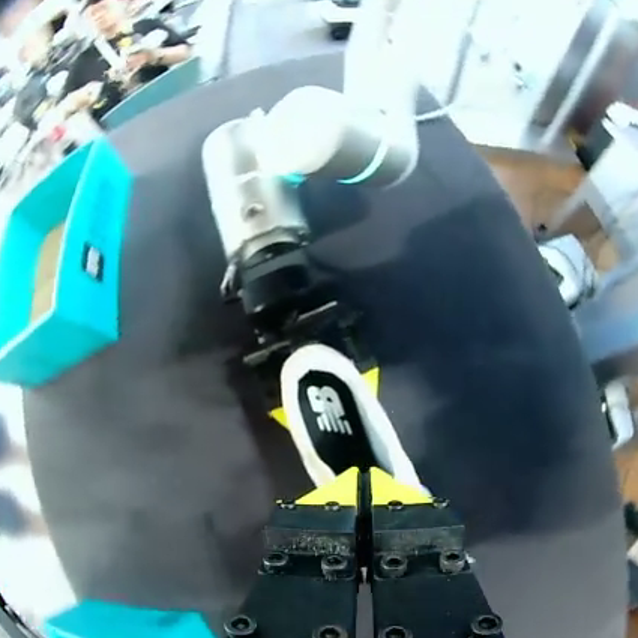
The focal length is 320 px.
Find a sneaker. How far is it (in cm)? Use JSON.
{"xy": [340, 427], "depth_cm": 31.9}
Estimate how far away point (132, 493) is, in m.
0.320
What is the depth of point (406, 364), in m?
0.374
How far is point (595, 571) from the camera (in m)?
0.301
